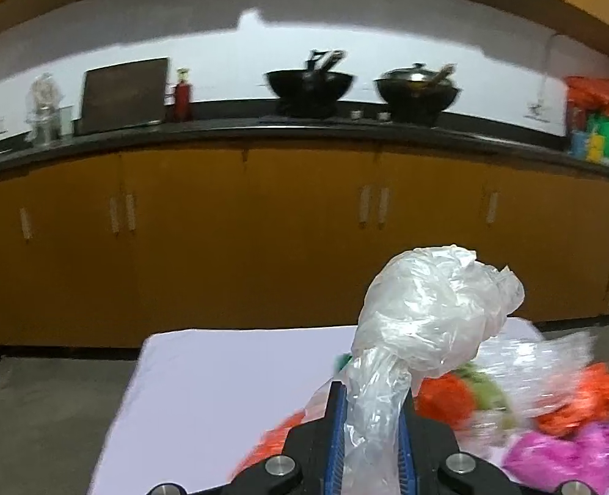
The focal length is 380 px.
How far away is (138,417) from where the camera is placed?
0.352m

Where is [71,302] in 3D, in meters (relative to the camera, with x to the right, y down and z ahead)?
(-0.861, 0.160, 1.171)

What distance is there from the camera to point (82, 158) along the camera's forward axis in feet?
3.337

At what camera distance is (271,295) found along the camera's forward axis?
121.1cm

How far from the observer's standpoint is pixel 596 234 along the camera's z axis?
1.201m

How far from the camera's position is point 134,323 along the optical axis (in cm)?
121.3

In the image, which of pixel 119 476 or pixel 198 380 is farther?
pixel 198 380

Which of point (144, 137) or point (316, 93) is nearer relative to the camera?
point (144, 137)

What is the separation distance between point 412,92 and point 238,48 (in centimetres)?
77.3

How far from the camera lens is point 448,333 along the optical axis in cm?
13.4

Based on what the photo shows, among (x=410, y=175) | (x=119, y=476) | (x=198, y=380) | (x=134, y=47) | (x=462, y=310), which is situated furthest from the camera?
(x=134, y=47)

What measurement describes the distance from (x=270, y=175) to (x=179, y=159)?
279 mm

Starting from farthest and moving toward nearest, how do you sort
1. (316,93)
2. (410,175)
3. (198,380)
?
1. (316,93)
2. (410,175)
3. (198,380)

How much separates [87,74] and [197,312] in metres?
1.230

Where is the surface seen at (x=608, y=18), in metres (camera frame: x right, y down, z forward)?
(1.296, -1.156, 1.070)

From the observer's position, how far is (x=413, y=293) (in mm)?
149

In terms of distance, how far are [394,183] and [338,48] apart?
78.2 cm

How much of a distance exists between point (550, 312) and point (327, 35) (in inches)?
60.25

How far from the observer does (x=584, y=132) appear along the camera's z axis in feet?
4.708

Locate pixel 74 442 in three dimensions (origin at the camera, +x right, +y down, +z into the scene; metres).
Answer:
(-0.763, 0.562, 0.907)

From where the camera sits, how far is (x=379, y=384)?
0.118 m

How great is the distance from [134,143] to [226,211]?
1.182 ft

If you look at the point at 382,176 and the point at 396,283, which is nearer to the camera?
the point at 396,283
